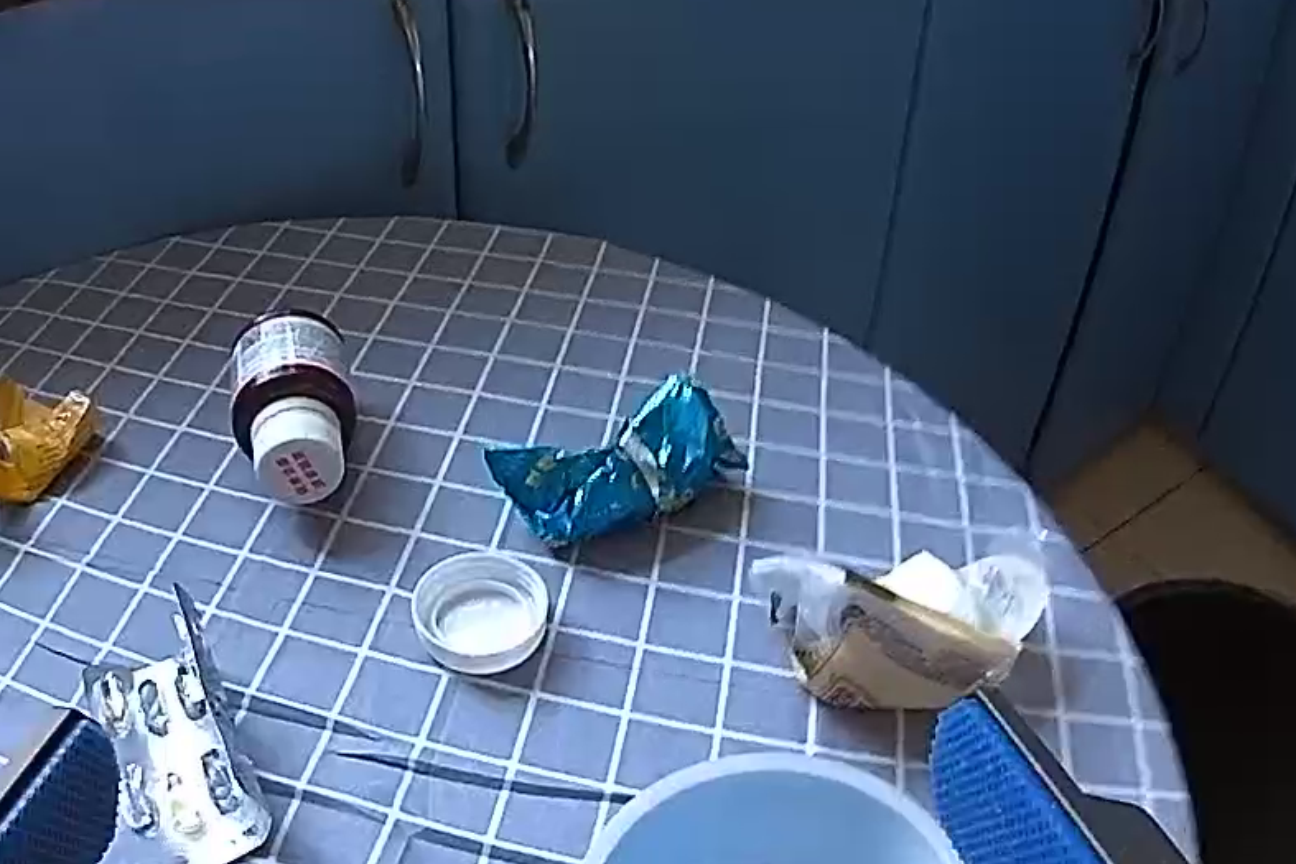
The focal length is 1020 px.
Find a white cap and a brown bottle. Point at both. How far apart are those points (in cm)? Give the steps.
White cap: pixel (478, 613), depth ≈ 30.7 cm
Brown bottle: pixel (290, 394), depth ≈ 33.6 cm
Offset across the image ≈ 9.4 cm
Depth offset = 33.6 - 30.7 = 2.9 cm
Straight-line distance = sqrt(offset across the image^2 + depth offset^2) = sqrt(9.4^2 + 2.9^2) = 9.8 cm
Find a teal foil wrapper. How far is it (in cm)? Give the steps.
Location: (611, 461)
Edge pixels: (513, 506), (726, 424)
Apparent span = sqrt((726 - 513)^2 + (506 - 424)^2) = 228 px
Actual span ≈ 7.7 cm
Depth = focal length * actual span / apparent span = 1020 * 7.7 / 228 = 34.4 cm
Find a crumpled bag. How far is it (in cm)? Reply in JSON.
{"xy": [906, 626], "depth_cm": 25.2}
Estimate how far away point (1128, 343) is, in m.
1.12
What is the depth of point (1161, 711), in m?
0.27
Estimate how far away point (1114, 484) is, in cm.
123.3
